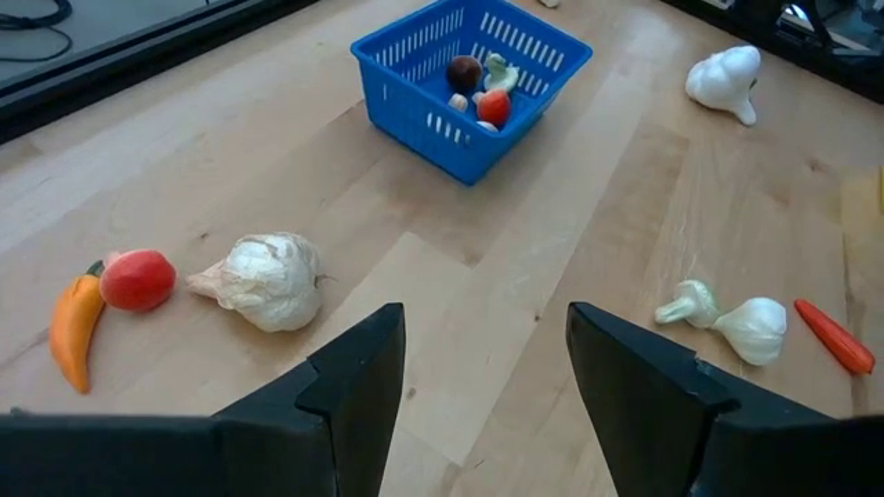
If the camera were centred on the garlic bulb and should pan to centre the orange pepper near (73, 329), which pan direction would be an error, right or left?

Right

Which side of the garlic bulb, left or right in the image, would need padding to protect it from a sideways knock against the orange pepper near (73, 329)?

Left

